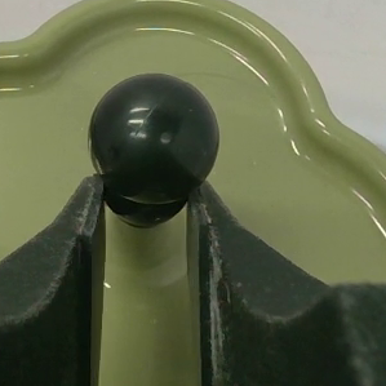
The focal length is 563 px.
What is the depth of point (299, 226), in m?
0.18
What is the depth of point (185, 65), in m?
0.21
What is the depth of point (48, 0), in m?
0.48
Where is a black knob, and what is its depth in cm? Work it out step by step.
Position in the image: (154, 136)
Opposite edges: (93, 166), (216, 128)
Apparent size = √((216 - 93)² + (166 - 128)²) = 129 px
Physical size ≈ 3.0 cm
Distance from the camera = focal length × physical size / apparent size = 563 × 3.0 / 129 = 13.1 cm
